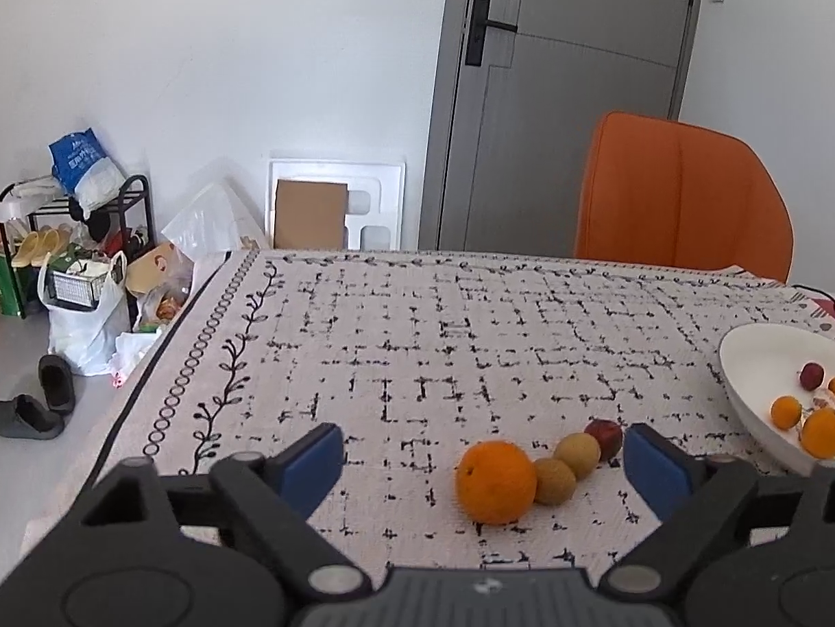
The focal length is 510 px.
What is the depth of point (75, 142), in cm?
123.1
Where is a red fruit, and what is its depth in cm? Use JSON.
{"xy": [607, 431], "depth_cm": 29.6}
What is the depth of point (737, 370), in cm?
36.6
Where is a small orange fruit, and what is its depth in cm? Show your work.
Pixel: (493, 478)
Opposite edges: (455, 482), (537, 482)
Span in pixels = 537 - 455 = 82 px
Actual span ~ 4.0 cm
Distance from the camera = focal length * actual span / span in pixels = 510 * 4.0 / 82 = 24.9 cm
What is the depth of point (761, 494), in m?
0.080
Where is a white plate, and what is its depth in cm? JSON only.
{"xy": [764, 360], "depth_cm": 39.2}
